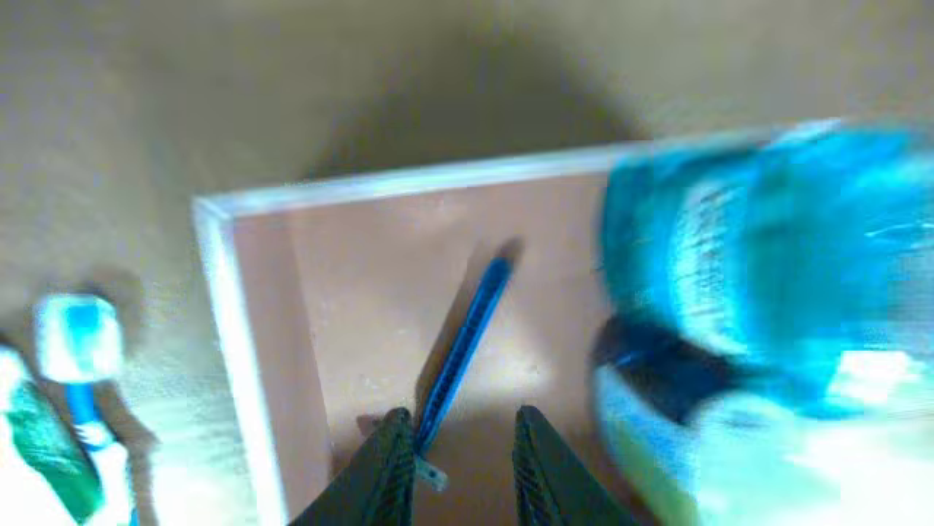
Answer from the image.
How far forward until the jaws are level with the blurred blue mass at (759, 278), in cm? 4.5 cm
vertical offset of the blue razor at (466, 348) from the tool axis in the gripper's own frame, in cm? down by 7.3 cm
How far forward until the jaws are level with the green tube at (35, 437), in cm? 8.2 cm
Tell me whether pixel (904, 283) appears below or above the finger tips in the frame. above
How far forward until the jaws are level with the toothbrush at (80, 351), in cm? 9.8 cm
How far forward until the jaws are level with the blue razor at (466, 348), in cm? 12.8 cm
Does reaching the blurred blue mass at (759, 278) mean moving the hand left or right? right
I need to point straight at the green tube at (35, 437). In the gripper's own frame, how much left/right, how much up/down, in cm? left by 19.1 cm and down by 8.9 cm
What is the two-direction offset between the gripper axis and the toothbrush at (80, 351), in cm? left by 17.1 cm and down by 5.4 cm
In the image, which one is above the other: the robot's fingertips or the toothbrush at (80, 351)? the toothbrush at (80, 351)
